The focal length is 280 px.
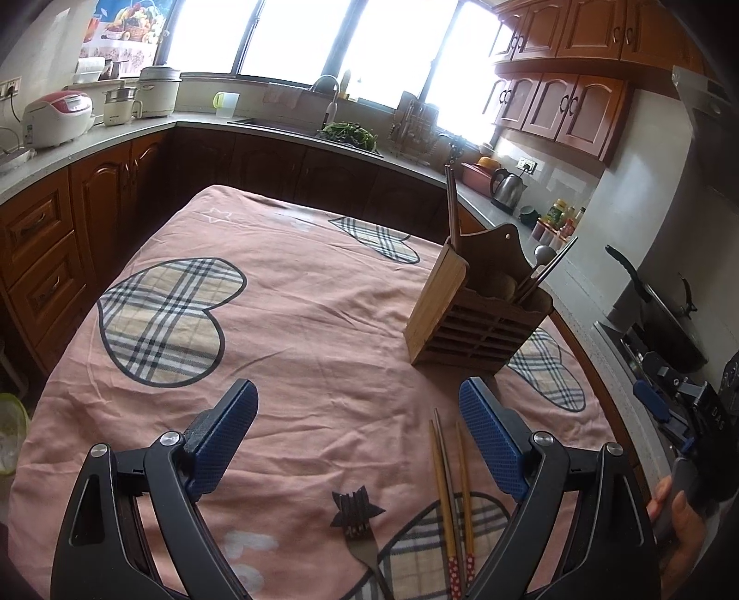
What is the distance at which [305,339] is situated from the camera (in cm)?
30.6

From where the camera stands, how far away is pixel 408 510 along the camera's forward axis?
190 millimetres

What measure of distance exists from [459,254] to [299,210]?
0.384m

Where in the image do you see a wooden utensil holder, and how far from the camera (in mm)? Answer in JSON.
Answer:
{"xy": [475, 318], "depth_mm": 292}

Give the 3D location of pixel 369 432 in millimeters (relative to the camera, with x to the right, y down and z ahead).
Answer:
(13, 119, 243)

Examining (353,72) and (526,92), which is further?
(353,72)

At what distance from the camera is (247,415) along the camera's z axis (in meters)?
0.100

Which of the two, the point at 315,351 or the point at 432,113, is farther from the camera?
the point at 432,113

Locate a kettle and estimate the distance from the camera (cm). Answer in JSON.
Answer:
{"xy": [507, 189], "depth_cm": 132.2}

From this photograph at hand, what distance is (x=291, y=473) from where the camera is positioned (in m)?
0.188

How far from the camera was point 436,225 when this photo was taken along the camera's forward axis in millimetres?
1354

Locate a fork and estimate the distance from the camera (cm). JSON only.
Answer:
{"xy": [362, 540], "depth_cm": 16.1}

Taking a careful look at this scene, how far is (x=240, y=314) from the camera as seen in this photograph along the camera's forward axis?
297 millimetres

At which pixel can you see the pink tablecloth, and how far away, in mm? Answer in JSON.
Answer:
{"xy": [295, 323], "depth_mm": 319}

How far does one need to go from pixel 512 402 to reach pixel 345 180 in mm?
1222

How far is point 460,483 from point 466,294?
189mm

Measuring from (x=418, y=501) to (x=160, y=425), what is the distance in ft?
0.735

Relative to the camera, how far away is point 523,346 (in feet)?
1.448

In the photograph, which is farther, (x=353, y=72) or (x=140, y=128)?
(x=353, y=72)

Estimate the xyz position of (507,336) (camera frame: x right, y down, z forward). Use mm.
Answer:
(188, 42, 316)

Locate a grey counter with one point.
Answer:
(115, 134)

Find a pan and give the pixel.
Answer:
(660,314)

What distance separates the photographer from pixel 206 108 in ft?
4.504
